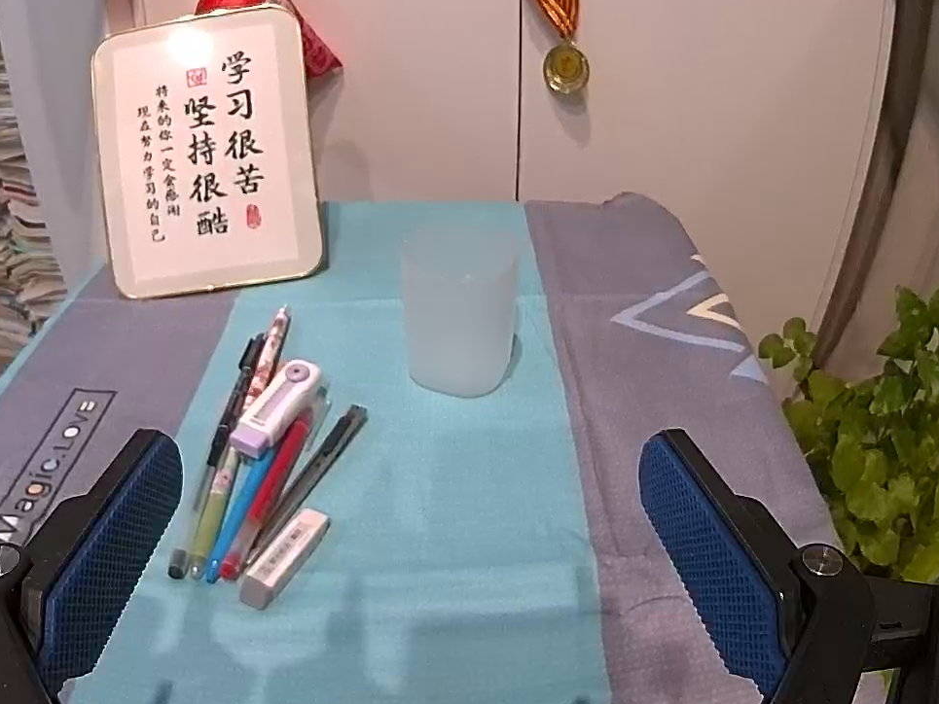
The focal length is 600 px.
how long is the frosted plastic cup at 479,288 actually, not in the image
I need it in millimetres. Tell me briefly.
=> About 113 mm, I think.
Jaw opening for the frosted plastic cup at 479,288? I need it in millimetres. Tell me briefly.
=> 69 mm, roughly.
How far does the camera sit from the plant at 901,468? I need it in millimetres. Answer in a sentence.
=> The plant at 901,468 sits about 416 mm away.
